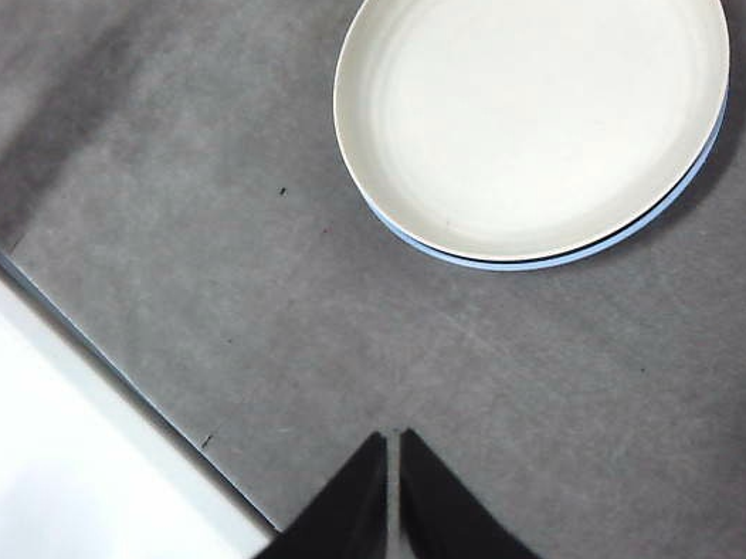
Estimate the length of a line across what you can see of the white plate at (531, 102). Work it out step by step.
Actual size: about 19.8 cm
Edge pixels: (333, 115), (724, 115)
Size in the image = 724 - 333 = 391 px
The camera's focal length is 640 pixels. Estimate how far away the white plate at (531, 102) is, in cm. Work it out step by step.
Depth = focal length * actual size / size in the image = 640 * 19.8 / 391 = 32.4 cm
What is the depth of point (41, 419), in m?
0.408
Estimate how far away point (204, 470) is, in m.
0.365
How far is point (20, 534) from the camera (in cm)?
39.0
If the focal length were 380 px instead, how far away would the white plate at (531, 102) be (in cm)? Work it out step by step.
Depth = focal length * actual size / size in the image = 380 * 19.8 / 391 = 19.2 cm
